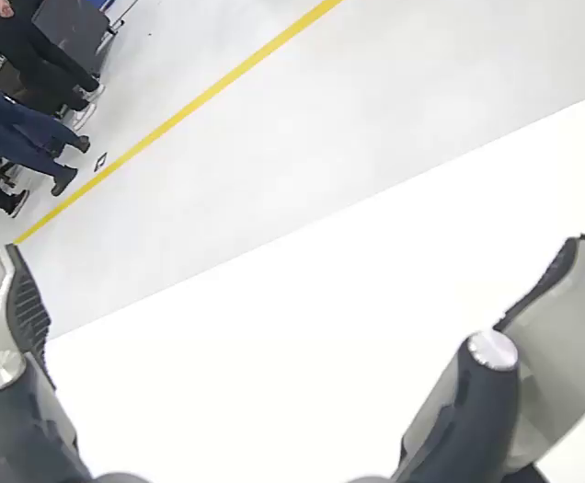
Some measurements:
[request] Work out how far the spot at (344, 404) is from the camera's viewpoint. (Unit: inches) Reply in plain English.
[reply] The distance from the camera to the spot at (344, 404) is 13.1 inches.
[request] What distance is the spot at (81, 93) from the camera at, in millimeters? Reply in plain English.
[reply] The z-distance from the camera to the spot at (81, 93) is 3264 millimeters.
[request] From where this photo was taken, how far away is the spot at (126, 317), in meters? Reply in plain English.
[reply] From the viewpoint of this photo, the spot at (126, 317) is 0.586 meters away.
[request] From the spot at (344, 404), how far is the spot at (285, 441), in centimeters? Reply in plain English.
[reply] The Euclidean distance from the spot at (344, 404) to the spot at (285, 441) measures 6.2 centimeters.
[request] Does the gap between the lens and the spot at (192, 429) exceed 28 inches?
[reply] Nope
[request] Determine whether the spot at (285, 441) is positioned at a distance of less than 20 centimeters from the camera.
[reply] Nope
